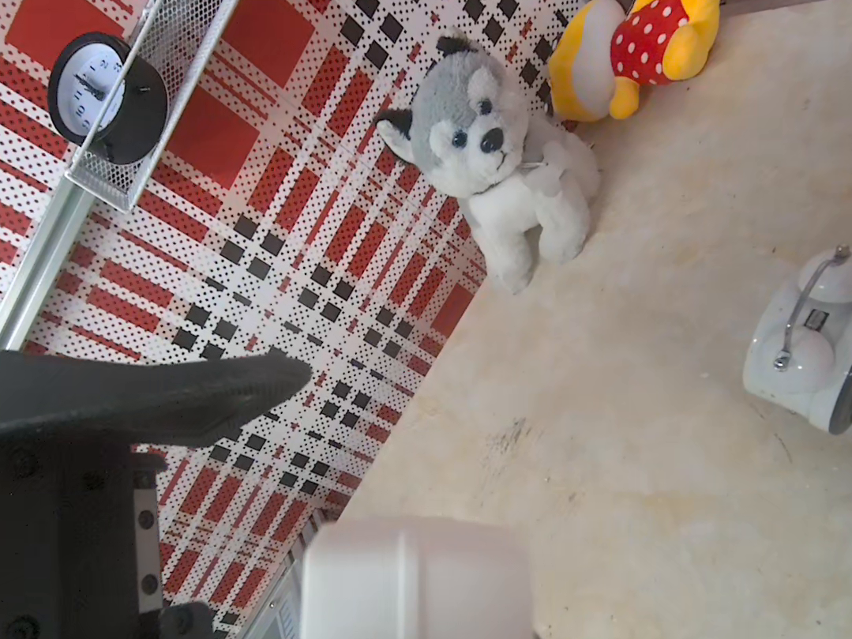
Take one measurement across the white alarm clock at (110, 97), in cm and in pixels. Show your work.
True size ~ 9.8 cm
Opposite edges: (53, 69), (164, 124)
Size in pixels = sqrt((164 - 53)**2 + (124 - 69)**2) = 124 px
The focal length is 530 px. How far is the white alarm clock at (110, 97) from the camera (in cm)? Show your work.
Depth = focal length * true size / size in pixels = 530 * 9.8 / 124 = 41.9 cm
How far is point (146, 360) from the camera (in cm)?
61.1
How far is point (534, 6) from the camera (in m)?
0.637
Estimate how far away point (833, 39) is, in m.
0.435
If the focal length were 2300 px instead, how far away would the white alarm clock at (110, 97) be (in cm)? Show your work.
Depth = focal length * true size / size in pixels = 2300 * 9.8 / 124 = 181.8 cm
